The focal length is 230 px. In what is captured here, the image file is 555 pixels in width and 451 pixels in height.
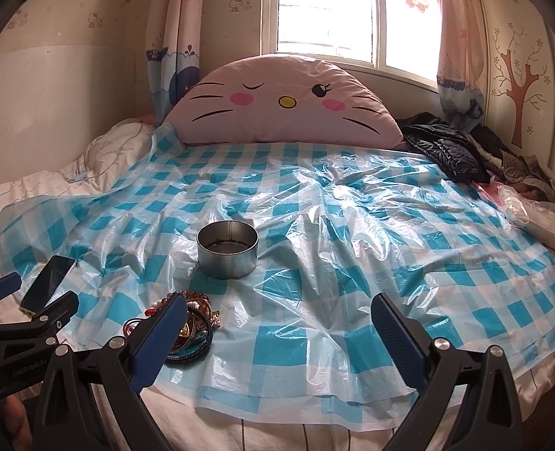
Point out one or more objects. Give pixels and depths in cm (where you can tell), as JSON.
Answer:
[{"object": "crinkled blue-and-white checked plastic sheet", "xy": [316, 249], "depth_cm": 35.5}, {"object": "pink cat-face cushion", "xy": [283, 101], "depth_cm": 85.5}, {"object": "round open silver metal tin", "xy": [228, 249]}]

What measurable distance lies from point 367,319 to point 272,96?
910 millimetres

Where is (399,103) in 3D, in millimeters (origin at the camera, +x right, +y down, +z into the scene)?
(684, -692, 1021)

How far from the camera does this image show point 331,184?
0.69 m

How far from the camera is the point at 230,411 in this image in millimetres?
148

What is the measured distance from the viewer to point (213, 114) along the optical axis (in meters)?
0.86

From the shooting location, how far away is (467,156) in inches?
26.71

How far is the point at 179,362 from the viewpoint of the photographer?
7.81 inches

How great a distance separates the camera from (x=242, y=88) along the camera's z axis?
0.85 m

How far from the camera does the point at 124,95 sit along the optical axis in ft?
3.03

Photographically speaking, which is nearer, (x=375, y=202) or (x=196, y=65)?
(x=375, y=202)

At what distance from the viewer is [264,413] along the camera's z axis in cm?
15.2

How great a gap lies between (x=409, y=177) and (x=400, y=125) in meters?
0.49

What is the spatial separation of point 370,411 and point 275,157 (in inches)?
32.08

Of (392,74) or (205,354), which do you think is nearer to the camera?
(205,354)

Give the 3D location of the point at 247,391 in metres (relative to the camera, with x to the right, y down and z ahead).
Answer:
(-0.029, 0.158, 0.173)

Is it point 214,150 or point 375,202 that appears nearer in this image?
point 375,202

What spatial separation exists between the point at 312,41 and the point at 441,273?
1.44 meters
